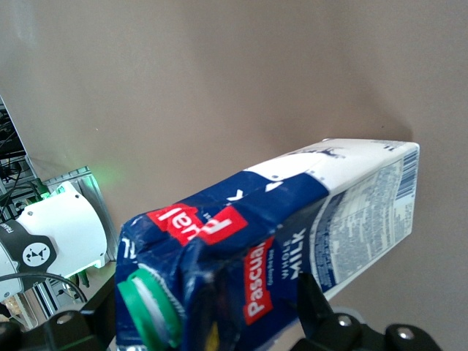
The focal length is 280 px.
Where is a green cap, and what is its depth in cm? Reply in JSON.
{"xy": [146, 303], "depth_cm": 10.1}
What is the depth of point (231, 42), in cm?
26.5
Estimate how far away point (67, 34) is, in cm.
41.1
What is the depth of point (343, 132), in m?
0.233
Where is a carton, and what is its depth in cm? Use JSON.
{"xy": [292, 219], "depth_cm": 12.8}
